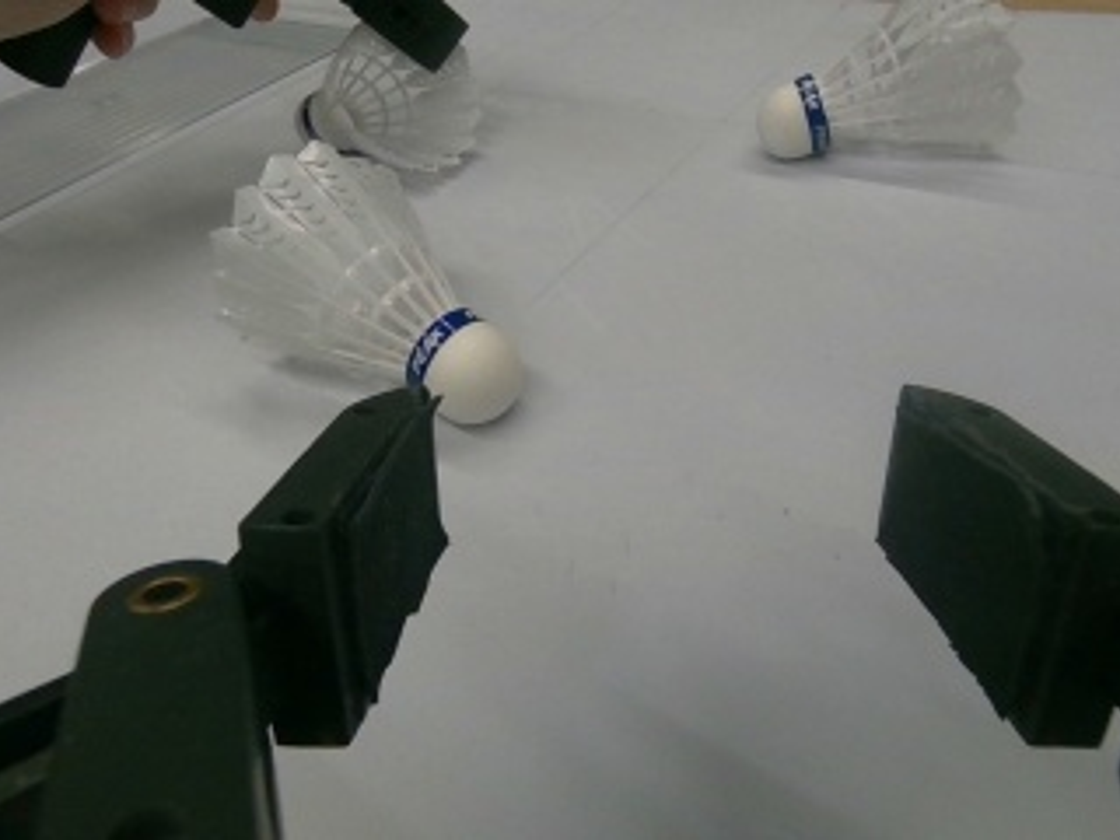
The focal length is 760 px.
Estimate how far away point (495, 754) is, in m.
0.136
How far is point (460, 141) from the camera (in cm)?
30.7
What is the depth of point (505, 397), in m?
0.189
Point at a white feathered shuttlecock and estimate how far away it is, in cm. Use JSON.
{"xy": [393, 113], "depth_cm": 29.7}
